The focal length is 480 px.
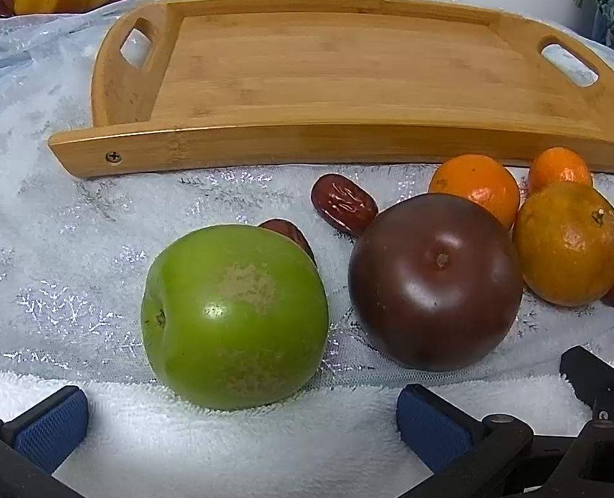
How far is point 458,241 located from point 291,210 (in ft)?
0.278

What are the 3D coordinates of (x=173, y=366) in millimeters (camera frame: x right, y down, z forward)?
(-37, 33, 125)

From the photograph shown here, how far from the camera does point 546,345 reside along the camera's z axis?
17.7cm

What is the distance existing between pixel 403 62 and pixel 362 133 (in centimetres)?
14.0

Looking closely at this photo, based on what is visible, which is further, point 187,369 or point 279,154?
point 279,154

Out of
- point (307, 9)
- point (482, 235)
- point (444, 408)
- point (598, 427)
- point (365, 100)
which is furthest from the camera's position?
point (307, 9)

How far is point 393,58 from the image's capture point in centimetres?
32.9

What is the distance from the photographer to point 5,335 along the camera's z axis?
0.522 ft

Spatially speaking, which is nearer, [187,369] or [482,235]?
[187,369]

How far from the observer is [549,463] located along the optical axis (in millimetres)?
84

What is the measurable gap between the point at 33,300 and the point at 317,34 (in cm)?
29.7

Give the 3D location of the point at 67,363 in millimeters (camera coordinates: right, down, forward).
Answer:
(-87, 42, 154)

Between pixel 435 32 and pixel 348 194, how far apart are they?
27.0 centimetres

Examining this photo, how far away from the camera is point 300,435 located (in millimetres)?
132

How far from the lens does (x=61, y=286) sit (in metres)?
0.178

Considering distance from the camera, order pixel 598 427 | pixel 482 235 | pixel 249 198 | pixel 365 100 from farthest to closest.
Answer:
pixel 365 100 → pixel 249 198 → pixel 482 235 → pixel 598 427

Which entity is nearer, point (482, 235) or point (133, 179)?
point (482, 235)

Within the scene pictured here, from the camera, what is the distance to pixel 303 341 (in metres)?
0.130

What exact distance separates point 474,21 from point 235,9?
0.238m

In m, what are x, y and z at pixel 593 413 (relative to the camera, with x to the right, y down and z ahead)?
(0.099, 0.053, 0.132)

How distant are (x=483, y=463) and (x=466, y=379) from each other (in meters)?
0.087

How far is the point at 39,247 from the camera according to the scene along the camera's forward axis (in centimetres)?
19.2

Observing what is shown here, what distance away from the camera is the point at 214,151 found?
0.220 metres
